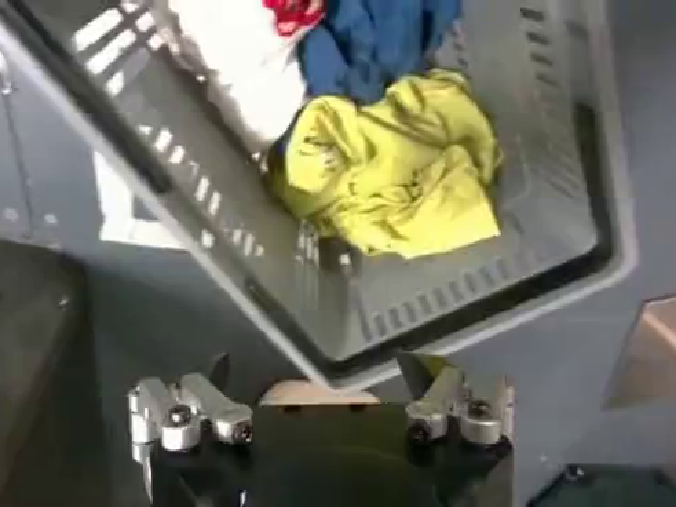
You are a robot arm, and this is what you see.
* **greater camera distance (the spot at pixel (585, 146), the spot at pixel (675, 412)):** the spot at pixel (675, 412)
* **more remote of the spot at pixel (310, 186) and the spot at pixel (14, 248):** the spot at pixel (14, 248)
* **camera depth of the spot at pixel (51, 340):** 424 mm
* **the spot at pixel (596, 334) distance from viewpoint:** 660 mm
* **the spot at pixel (530, 254) observed depth:** 383 mm
* **dist the spot at pixel (310, 186) to the spot at pixel (675, 412):** 781 mm
